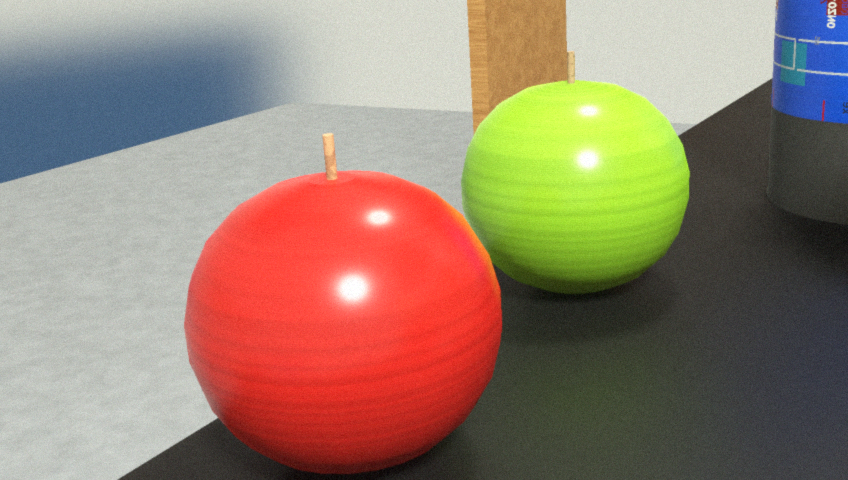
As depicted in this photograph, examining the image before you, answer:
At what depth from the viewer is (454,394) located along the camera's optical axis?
0.692ft

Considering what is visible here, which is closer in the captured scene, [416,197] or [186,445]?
[416,197]

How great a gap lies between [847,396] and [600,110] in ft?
0.358

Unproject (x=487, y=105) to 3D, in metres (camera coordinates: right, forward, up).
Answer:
(0.122, 1.883, 0.259)

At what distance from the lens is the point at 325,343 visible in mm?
197

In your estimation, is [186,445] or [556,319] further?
[556,319]

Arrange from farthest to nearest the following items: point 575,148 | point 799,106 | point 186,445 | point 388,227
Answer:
1. point 799,106
2. point 575,148
3. point 186,445
4. point 388,227

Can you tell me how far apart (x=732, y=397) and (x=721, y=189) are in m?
0.204

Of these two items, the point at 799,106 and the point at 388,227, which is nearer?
the point at 388,227

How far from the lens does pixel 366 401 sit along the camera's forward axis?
20.0 centimetres

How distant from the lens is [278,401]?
7.93 inches

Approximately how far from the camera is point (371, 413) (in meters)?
0.202

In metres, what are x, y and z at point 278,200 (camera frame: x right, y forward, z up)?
(-0.032, 0.215, 0.009)

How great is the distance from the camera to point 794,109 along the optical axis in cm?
39.1

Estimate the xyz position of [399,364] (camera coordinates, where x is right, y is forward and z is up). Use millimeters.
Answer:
(-5, 200, -25)

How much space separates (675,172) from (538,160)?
0.045 meters

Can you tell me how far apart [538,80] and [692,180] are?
1617 millimetres

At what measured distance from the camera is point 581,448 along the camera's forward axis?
0.236 meters

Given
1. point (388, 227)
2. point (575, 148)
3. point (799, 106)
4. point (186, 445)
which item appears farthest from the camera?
point (799, 106)

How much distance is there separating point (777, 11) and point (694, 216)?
0.090 metres

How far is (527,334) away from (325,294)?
119mm

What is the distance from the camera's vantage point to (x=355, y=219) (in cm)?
20.6

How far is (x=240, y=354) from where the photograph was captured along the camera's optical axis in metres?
0.202
